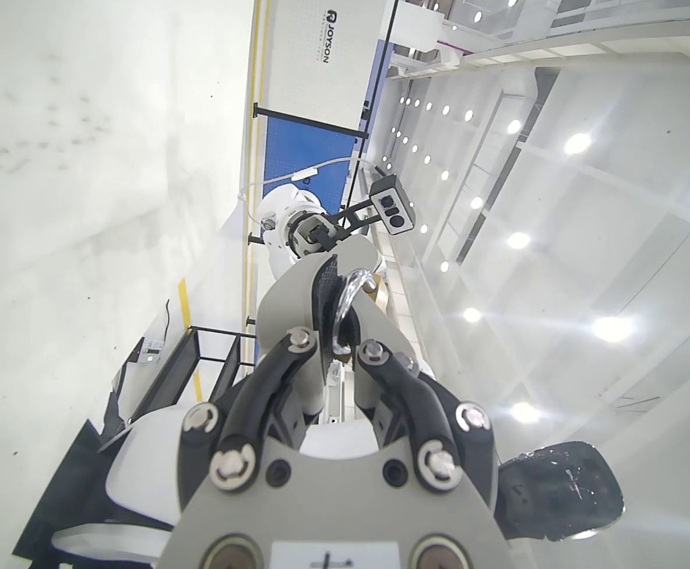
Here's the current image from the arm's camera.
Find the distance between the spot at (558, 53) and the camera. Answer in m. 3.279 m.
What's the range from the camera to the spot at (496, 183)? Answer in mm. 4580 mm.
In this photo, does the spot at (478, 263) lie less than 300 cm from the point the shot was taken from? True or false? False.
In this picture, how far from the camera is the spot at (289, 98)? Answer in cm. 248.4 cm.
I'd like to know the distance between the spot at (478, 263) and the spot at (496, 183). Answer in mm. 1348 mm.
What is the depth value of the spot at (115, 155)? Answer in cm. 23.2 cm.
